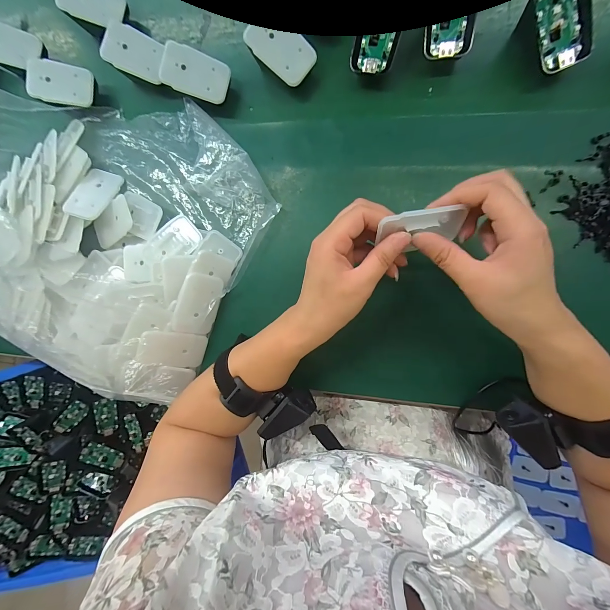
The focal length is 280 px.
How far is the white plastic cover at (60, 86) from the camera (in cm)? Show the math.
Opposite edges: (25, 76), (94, 89)
True span ~ 8.0 cm
Span in the image = sqrt((94 - 25)**2 + (89 - 76)**2) = 70 px
Depth = focal length * true span / span in the image = 280 * 8.0 / 70 = 32.0 cm
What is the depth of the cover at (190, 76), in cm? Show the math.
Opposite edges: (160, 61), (228, 86)
True span ~ 7.6 cm
Span in the image = sqrt((228 - 160)**2 + (86 - 61)**2) = 72 px
Depth = focal length * true span / span in the image = 280 * 7.6 / 72 = 29.6 cm
